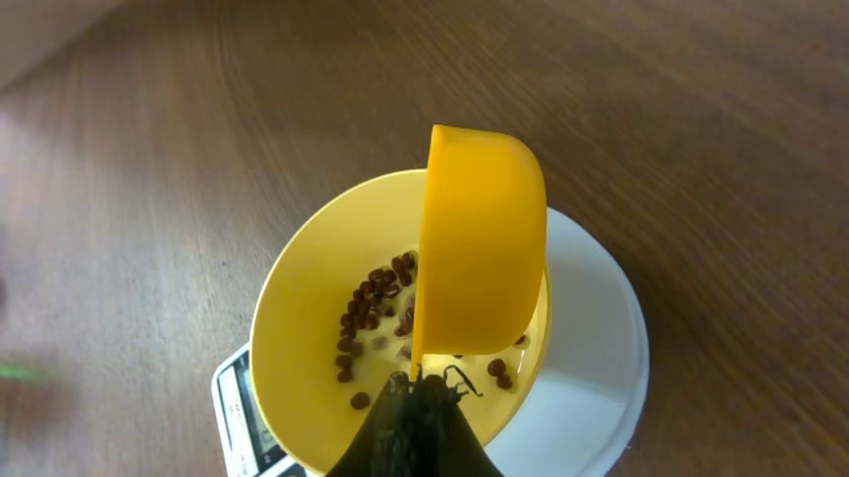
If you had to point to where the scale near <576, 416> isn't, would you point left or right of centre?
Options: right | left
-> left
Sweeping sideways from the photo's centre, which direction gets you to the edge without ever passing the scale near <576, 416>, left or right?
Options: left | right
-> left
